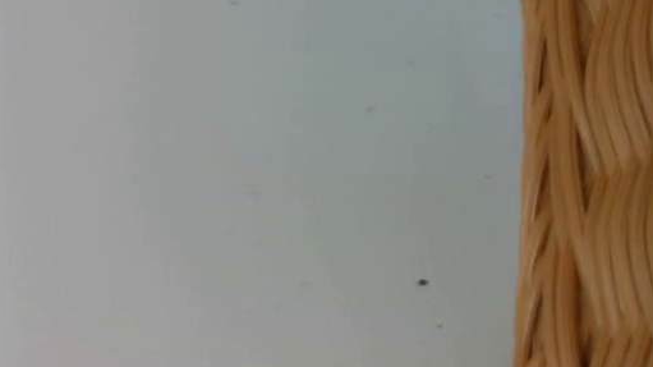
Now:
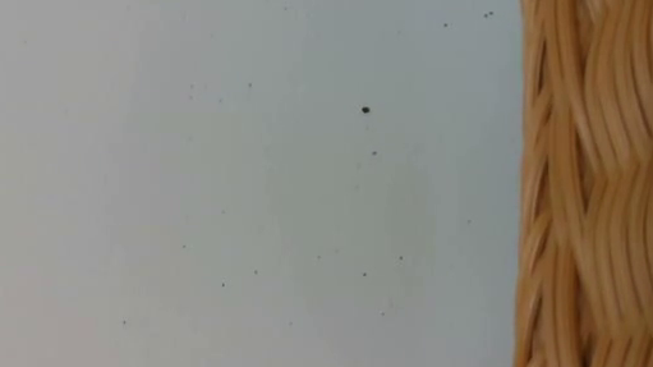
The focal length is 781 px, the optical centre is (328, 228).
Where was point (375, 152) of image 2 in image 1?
[429, 328]
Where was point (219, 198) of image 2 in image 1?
out of view
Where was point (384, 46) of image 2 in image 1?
[425, 216]
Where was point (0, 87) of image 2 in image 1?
[54, 343]
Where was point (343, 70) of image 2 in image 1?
[386, 249]
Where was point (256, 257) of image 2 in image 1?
out of view
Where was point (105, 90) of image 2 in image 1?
[155, 322]
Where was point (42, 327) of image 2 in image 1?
out of view
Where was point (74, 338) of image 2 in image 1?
out of view
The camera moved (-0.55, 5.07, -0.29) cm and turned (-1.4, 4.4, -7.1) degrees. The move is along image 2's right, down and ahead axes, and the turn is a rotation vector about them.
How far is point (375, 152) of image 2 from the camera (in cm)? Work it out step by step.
Match in image 1: (429, 328)
Lens distortion: small
With the camera's turn undone = (429, 328) rotated by (1.4, -4.4, 7.1) degrees = (357, 316)
Shift in y = 316 - 152 = 164 px
Pixels from centre = 316 - 228 = 88 px
Depth = (focal length * move down - pixels from centre * move ahead) / shift = (781 * 5.07 - 88 * (-0.29)) / 164 = (3959.67 - (-25.52)) / 164 = 3985.19 / 164 = 24.3 cm
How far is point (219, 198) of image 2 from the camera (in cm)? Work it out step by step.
Match in image 1: out of view, so can't triangulate
Depth ~ 22.3 cm
